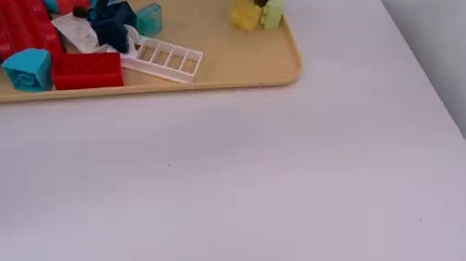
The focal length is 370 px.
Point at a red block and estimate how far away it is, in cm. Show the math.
Location: (76, 71)
Endpoints: (52, 72), (121, 68)
Size in pixels = sqrt((121 - 52)^2 + (72 - 68)^2) = 69 px
Physical size ≈ 6.4 cm
Depth = focal length * physical size / size in pixels = 370 * 6.4 / 69 = 34.3 cm
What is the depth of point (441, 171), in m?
0.40
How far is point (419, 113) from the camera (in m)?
0.44
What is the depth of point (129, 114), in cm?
36.9
